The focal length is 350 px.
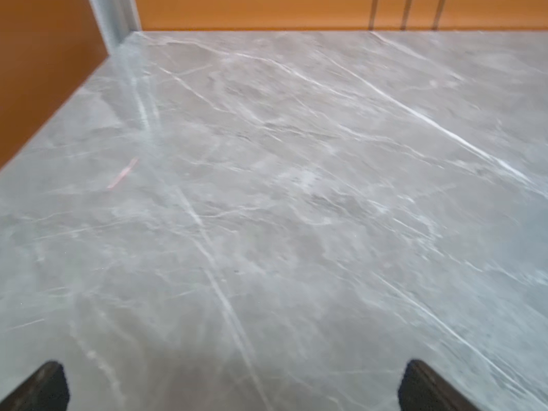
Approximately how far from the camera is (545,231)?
217 millimetres

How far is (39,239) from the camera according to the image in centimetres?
21.7

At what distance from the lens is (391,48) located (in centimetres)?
37.2

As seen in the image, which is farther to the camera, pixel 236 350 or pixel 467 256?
pixel 467 256

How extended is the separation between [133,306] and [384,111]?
23.8 centimetres

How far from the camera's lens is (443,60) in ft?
1.153

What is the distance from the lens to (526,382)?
0.168 meters

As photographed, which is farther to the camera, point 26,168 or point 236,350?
point 26,168

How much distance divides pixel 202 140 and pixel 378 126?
143mm

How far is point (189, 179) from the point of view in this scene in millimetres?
251

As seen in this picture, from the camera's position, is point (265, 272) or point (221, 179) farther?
point (221, 179)

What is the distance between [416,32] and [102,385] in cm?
42.0

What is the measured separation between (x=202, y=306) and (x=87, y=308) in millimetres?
65

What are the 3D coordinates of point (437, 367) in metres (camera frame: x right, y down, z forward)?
(0.073, 0.068, 0.171)

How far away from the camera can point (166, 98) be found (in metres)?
0.323

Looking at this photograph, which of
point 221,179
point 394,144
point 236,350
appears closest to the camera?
point 236,350

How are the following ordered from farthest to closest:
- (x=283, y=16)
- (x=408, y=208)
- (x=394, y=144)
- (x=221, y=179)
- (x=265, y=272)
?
1. (x=283, y=16)
2. (x=394, y=144)
3. (x=221, y=179)
4. (x=408, y=208)
5. (x=265, y=272)

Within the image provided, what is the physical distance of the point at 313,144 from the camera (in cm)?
27.3

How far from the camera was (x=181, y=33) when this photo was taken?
16.60 inches

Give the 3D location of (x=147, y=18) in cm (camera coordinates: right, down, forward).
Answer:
(-18.1, -25.0, 46.2)

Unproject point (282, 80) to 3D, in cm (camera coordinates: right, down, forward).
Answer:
(0.7, -11.6, 33.7)

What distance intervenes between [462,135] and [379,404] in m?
0.197
